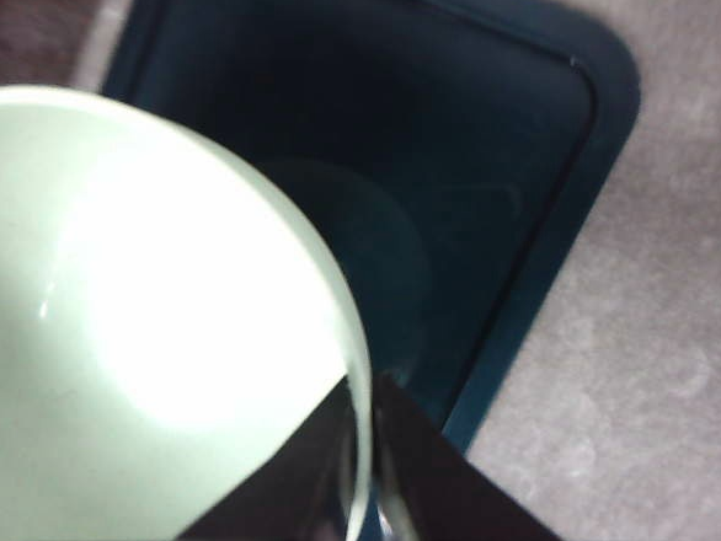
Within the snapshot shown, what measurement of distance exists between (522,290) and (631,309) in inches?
1.29

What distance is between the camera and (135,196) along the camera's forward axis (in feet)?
0.49

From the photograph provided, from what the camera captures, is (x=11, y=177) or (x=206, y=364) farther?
(x=206, y=364)

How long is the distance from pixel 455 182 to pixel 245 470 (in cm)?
10.4

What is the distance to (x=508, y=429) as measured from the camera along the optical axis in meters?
0.18

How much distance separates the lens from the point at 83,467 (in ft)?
0.55

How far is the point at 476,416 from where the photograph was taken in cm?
17.3

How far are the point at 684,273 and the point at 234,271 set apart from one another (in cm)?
13.1

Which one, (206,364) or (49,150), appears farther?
(206,364)

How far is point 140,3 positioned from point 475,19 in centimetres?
10.7

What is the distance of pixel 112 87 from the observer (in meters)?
0.19

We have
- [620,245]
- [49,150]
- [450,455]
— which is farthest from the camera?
[620,245]

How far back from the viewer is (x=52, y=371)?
0.17 m

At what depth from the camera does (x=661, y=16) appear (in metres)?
0.16

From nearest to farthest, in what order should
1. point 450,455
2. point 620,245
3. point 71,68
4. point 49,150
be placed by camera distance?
1. point 450,455
2. point 49,150
3. point 620,245
4. point 71,68

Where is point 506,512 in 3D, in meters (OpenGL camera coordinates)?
(0.019, -0.031, -0.073)

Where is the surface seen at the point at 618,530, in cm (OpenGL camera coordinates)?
(8.0, -8.1, -17.5)

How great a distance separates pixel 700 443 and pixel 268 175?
6.12 inches

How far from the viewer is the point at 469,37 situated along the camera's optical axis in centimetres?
16.3

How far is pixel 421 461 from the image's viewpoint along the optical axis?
0.09 meters

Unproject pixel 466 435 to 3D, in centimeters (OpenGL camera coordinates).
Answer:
(3.3, -5.1, -17.4)

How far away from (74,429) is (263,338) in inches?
2.53

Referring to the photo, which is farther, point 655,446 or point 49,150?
point 655,446
